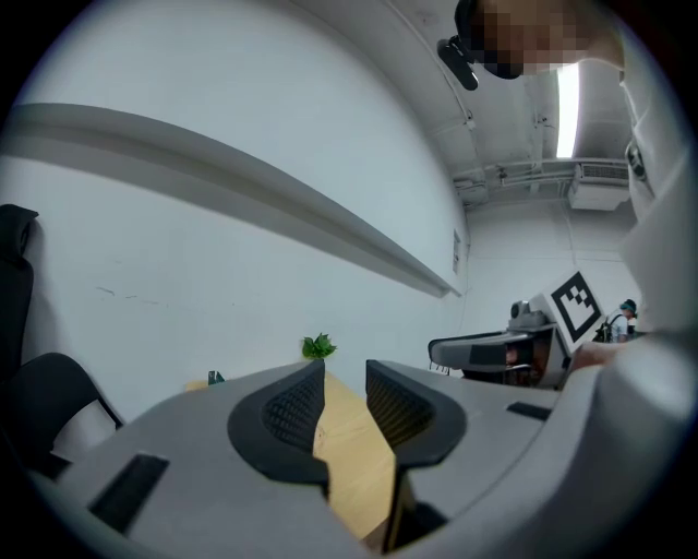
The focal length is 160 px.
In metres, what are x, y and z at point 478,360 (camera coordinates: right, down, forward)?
(0.121, 0.077, 0.123)

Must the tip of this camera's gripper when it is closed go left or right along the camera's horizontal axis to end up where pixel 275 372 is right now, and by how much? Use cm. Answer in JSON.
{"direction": "left", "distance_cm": 5.3}

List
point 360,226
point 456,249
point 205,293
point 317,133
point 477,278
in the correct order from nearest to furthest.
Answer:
point 205,293 → point 317,133 → point 360,226 → point 456,249 → point 477,278

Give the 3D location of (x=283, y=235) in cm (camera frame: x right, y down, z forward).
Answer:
(-28.3, -18.7, 65.4)

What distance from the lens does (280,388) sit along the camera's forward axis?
71mm

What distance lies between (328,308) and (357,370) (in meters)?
0.50

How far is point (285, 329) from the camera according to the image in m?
0.67

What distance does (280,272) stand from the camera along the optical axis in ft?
2.15

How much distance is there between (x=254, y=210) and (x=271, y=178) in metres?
0.14

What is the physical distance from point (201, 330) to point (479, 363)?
734mm

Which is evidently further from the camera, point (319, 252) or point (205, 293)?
point (319, 252)

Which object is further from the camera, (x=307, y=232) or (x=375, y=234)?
(x=375, y=234)

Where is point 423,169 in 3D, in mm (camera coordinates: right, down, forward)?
(693, -1034, 1306)

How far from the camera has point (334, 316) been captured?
0.86m

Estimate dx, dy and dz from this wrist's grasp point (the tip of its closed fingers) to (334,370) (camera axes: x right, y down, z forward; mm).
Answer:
(-97, 466, 753)

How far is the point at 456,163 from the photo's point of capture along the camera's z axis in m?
1.86

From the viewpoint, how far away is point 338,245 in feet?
2.81

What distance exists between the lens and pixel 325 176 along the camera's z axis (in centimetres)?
58.9

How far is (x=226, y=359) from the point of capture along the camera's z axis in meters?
0.51

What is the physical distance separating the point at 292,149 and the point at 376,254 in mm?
768

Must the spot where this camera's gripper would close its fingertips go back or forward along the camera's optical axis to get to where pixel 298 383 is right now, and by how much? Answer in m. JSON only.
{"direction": "back", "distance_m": 0.030}

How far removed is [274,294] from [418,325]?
143.3 cm

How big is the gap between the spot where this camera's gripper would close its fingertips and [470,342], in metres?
0.11

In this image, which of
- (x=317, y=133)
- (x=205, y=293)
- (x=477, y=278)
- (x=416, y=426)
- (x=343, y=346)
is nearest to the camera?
(x=416, y=426)

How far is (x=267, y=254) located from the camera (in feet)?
2.02

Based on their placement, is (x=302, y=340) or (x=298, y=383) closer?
(x=298, y=383)

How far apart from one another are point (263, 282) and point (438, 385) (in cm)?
66.7
